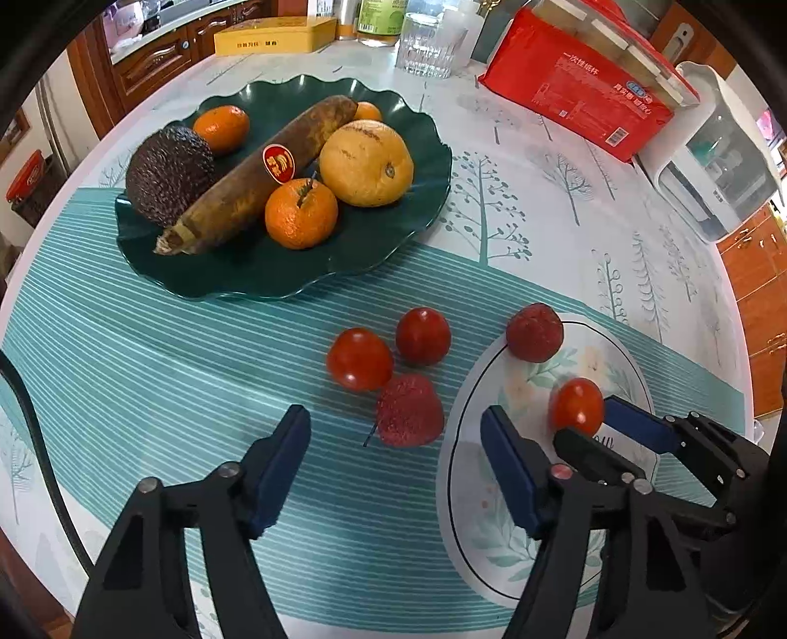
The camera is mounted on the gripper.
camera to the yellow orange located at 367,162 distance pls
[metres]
About 0.138 m from the camera.
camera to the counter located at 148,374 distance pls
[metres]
About 0.126 m from the camera.
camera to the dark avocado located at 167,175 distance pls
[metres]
About 0.112 m from the camera.
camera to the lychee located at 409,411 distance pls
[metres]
About 0.119 m from the camera.
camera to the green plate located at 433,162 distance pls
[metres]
About 0.183 m from the camera.
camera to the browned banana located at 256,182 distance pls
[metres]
About 0.134 m from the camera.
